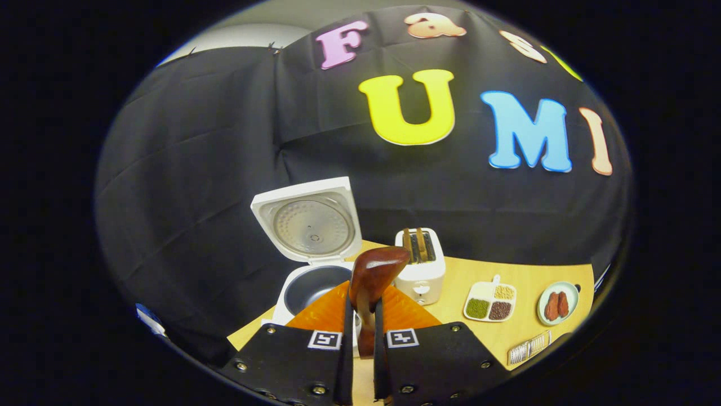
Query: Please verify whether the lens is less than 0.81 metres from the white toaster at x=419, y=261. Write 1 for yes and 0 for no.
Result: 1
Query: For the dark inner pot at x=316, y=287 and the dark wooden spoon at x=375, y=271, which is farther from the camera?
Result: The dark inner pot.
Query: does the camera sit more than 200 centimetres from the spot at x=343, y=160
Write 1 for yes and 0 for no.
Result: 0
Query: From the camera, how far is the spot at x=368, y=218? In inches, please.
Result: 30.3 inches.
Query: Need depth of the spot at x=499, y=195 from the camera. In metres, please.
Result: 0.463 metres.
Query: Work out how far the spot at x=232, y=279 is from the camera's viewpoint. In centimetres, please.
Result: 81.9 centimetres.
